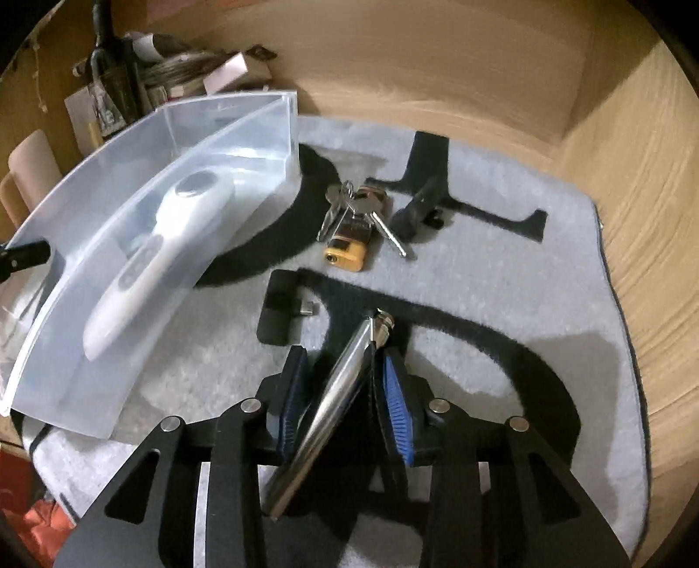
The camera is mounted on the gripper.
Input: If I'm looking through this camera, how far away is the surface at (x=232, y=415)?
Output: 7.2 cm
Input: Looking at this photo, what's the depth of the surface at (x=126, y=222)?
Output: 8.8 cm
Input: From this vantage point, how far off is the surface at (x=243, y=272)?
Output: 15.7 cm
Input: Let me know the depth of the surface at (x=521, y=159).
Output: 29.7 cm
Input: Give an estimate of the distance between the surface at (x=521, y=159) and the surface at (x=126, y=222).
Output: 44.7 cm
